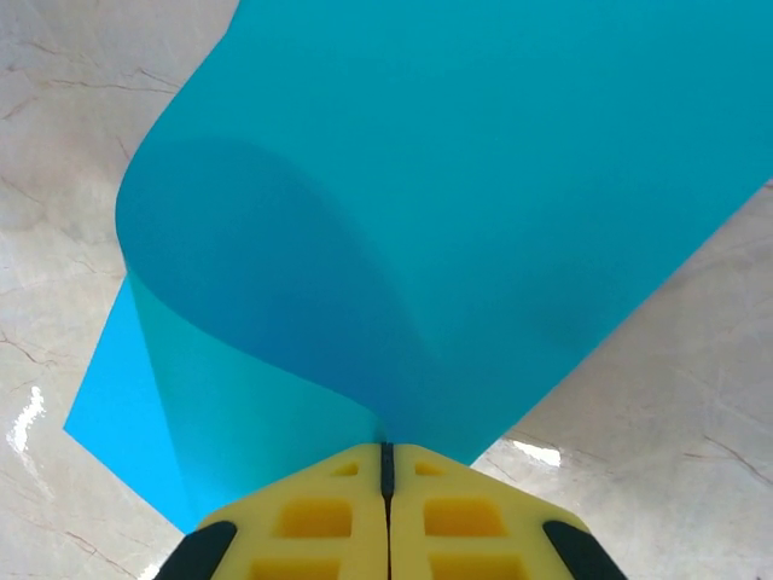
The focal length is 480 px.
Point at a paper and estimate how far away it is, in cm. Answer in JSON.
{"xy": [395, 208], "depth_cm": 9.4}
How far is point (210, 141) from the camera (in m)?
0.10
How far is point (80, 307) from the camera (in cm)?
13.1
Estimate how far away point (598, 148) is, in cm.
8.0
